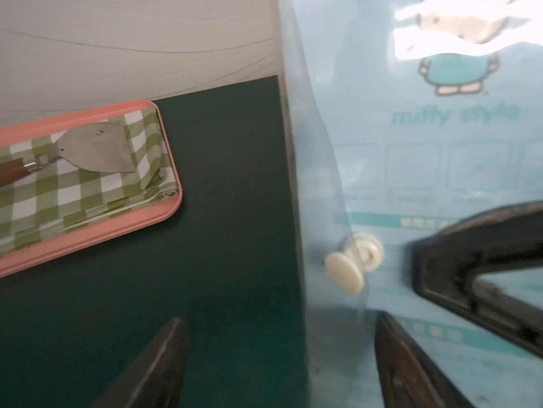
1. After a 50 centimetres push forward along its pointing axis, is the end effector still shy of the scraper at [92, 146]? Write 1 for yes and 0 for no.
0
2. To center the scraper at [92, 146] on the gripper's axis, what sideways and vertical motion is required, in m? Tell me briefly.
It's 0.248 metres left and 0.043 metres down.
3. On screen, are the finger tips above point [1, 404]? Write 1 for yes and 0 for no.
1.
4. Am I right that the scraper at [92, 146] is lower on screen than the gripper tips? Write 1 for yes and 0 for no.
0.
